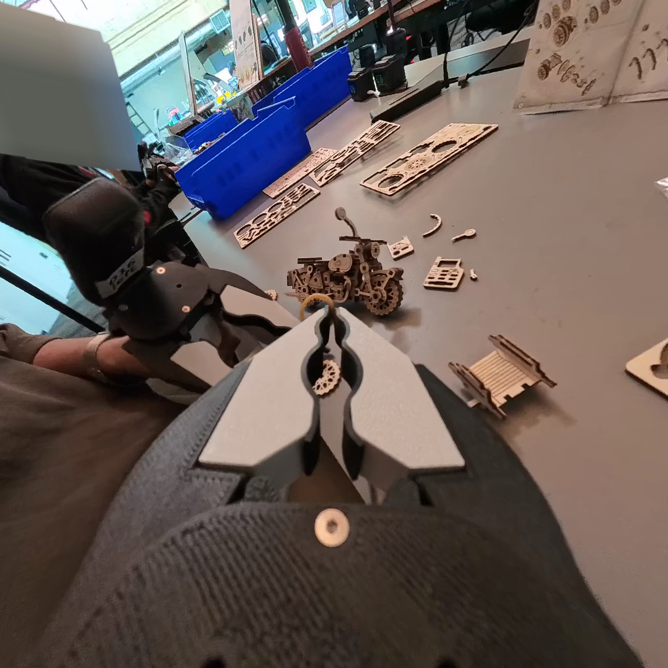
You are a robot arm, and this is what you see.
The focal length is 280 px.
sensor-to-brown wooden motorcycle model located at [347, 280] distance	244 millimetres
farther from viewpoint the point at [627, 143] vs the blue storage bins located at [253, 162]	the blue storage bins located at [253, 162]
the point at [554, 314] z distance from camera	181 millimetres
